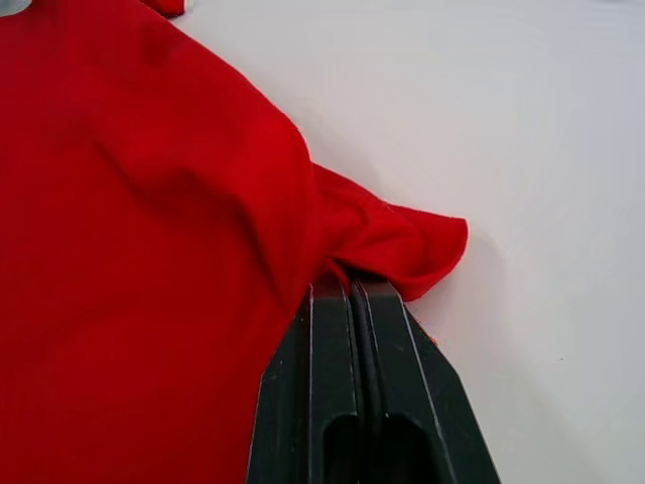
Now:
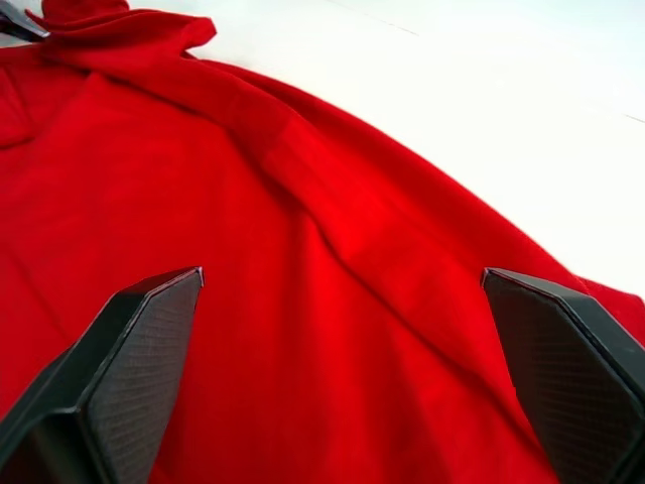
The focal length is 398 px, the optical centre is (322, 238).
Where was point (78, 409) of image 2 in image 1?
on the gripper
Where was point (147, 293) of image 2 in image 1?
on the gripper
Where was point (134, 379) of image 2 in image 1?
on the gripper
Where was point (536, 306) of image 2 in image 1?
on the gripper
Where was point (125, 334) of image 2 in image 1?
on the gripper
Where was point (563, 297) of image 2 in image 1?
on the gripper
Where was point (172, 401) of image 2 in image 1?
on the gripper
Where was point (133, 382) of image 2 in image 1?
on the gripper
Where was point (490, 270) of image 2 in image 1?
on the gripper
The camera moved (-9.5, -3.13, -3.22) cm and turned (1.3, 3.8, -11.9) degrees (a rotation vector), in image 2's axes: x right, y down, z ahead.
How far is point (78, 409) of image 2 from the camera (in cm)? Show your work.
Match in image 1: it moves with the camera, so can't triangulate
Depth ≈ 5.3 cm
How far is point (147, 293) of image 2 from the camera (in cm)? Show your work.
Match in image 1: it moves with the camera, so can't triangulate
Depth ≈ 7.3 cm
